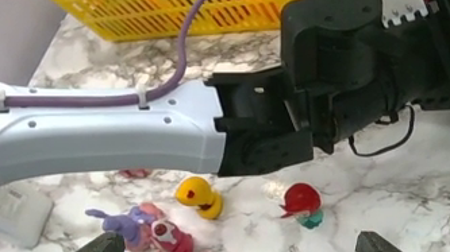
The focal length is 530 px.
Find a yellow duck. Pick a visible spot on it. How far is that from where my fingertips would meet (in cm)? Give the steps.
Where the fingertips would meet: pixel (238, 244), depth ≈ 14.9 cm
Yellow duck: pixel (195, 192), depth ≈ 57.4 cm
Ahead = object depth − fingertip depth = 57.4 − 14.9 = 42.5 cm
Right of the fingertips ≈ -6.4 cm
Down from the fingertips ≈ 0.0 cm
Distance = √(ahead² + right² + down²) = √(42.5² + (-6.4)² + 0.0²) = 43.0 cm
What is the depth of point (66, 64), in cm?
93.6
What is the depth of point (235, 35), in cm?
75.5
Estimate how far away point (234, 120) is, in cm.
39.4
